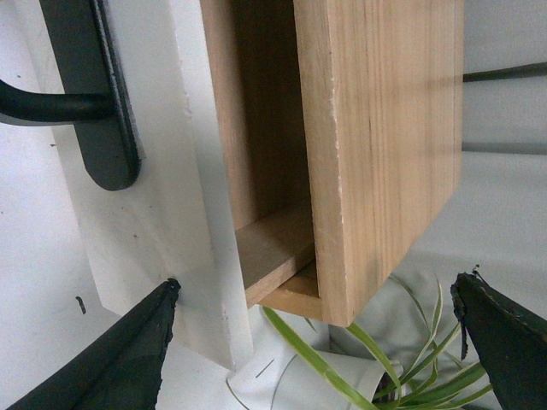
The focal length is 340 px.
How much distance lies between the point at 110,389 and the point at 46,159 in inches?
8.02

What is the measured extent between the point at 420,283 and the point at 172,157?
40.2 centimetres

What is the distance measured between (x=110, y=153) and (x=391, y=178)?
10.9cm

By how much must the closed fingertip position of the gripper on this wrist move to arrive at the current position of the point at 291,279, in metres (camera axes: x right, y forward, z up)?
(-0.001, 0.039, -0.006)

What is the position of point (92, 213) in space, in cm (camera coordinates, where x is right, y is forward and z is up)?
(-6.5, 12.1, -0.1)

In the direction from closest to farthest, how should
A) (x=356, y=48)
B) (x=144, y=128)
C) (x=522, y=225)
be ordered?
(x=144, y=128)
(x=356, y=48)
(x=522, y=225)

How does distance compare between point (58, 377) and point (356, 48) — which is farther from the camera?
point (356, 48)

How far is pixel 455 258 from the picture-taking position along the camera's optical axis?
0.386 meters

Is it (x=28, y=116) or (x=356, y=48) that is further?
(x=356, y=48)

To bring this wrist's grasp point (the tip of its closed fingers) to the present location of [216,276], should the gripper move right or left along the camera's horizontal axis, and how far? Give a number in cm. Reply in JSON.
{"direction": "left", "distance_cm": 2.3}

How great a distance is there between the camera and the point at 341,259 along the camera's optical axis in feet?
0.374

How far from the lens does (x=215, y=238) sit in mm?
91

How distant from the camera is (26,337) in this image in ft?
0.716

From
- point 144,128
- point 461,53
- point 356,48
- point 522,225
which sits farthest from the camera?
point 522,225

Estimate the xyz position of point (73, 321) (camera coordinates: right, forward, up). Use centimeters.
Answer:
(-14.3, 24.0, -8.0)

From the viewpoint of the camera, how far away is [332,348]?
542mm

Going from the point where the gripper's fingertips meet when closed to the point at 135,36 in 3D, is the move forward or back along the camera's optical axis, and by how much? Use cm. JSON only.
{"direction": "back", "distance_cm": 1.9}

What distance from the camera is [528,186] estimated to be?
32.0cm

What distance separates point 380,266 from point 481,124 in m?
0.260

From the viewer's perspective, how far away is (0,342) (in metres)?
0.208

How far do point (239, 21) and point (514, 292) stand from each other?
1.233 ft

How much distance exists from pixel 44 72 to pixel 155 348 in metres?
0.096

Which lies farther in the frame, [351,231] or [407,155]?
[407,155]

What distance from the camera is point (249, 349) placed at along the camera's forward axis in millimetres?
109

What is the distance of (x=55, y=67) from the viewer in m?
0.106

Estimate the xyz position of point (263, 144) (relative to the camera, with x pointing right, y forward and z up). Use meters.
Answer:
(-0.006, 0.199, 0.038)

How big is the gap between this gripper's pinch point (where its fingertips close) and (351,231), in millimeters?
29
